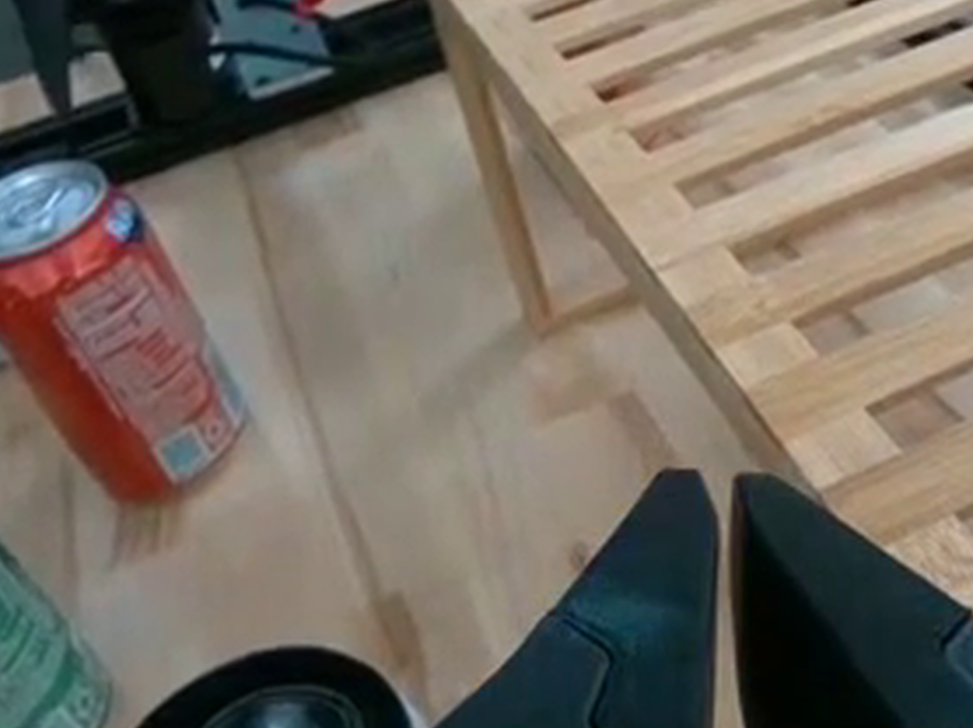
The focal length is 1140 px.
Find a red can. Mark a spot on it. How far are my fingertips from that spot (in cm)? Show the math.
Where the fingertips would meet: at (744, 529), depth ≈ 10.9 cm
Red can: at (68, 281), depth ≈ 38.2 cm
Ahead = object depth - fingertip depth = 38.2 - 10.9 = 27.3 cm
Right of the fingertips ≈ -20.2 cm
Down from the fingertips ≈ -3.7 cm
Distance = √(ahead² + right² + down²) = √(27.3² + (-20.2)² + (-3.7)²) = 34.2 cm
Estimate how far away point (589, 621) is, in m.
0.074
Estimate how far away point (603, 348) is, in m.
0.470
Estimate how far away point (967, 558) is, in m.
0.177
